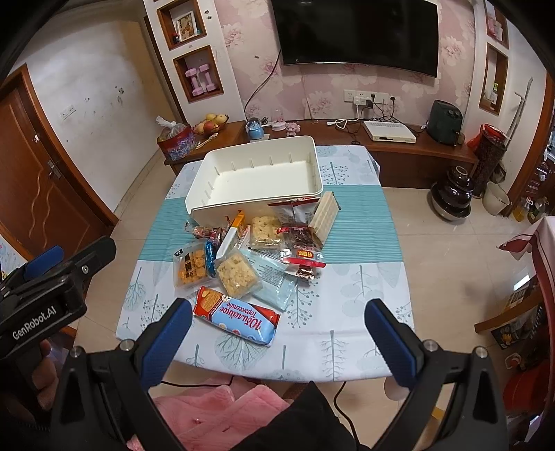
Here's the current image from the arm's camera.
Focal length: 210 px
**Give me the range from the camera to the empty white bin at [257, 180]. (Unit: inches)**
It's about 23.0 in away.

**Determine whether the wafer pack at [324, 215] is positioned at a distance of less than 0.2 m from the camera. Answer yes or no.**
No

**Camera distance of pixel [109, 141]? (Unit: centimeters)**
148.9 cm from the camera.

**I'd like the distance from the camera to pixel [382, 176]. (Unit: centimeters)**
Approximately 128.3 cm.

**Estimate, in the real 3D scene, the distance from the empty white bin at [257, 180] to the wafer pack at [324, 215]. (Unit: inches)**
Looks like 10.0 in.

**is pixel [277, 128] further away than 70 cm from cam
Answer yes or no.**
Yes

